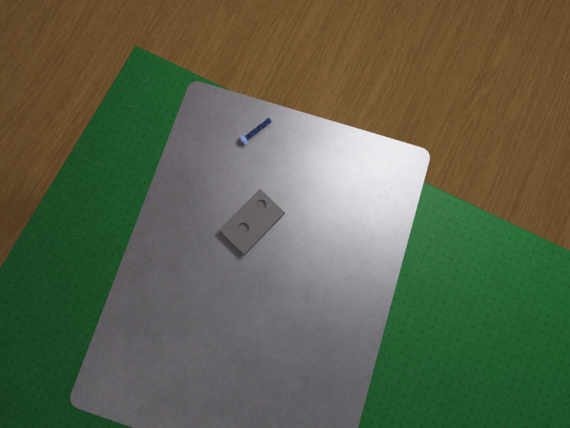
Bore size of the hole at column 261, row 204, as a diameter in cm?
1.4 cm

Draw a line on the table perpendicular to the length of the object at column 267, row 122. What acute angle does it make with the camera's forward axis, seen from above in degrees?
39 deg

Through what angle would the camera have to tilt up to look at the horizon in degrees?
81 deg

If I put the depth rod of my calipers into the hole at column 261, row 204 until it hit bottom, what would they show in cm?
0.4 cm

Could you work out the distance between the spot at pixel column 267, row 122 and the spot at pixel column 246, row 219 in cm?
14.0 cm

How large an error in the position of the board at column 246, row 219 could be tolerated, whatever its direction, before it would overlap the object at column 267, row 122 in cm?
6.7 cm

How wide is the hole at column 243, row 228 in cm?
1.5 cm

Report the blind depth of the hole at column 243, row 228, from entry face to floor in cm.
0.4 cm

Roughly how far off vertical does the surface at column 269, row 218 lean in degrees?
90 deg

